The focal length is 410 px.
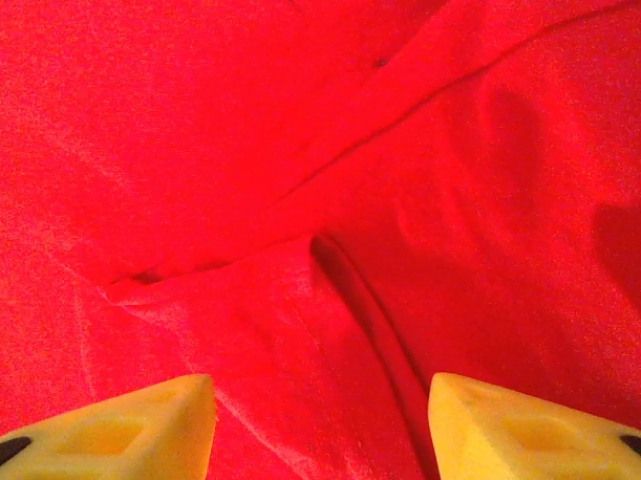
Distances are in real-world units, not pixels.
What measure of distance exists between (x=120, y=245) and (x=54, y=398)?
0.418 feet

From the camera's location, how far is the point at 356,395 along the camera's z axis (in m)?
0.116

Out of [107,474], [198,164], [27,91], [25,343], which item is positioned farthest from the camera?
[25,343]

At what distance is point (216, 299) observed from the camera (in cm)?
13.0

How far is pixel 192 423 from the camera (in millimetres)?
80

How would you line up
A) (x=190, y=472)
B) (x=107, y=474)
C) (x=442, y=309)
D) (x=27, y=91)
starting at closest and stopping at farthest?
(x=107, y=474) → (x=190, y=472) → (x=442, y=309) → (x=27, y=91)

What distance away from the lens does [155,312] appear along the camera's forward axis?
14.1 cm

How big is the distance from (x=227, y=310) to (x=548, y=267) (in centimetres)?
9.0

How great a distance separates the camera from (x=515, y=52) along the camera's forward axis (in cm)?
8.1

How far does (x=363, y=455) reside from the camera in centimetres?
11.9

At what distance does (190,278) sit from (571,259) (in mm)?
108

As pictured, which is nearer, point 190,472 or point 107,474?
point 107,474

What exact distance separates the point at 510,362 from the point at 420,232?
37mm

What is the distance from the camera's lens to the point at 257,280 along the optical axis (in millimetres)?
122

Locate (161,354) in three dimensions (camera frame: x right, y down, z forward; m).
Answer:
(-0.063, 0.046, 0.163)

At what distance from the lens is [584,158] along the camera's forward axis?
81 mm

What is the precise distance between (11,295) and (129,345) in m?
0.107

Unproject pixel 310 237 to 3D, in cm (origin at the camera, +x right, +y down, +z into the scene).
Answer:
(-0.3, -0.1, 11.1)

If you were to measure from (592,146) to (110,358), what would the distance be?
0.635 ft

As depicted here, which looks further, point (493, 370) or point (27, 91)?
point (27, 91)

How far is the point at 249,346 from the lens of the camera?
0.419ft

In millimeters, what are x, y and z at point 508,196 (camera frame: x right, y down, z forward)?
(41, -9, 88)

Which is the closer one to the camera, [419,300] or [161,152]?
[419,300]
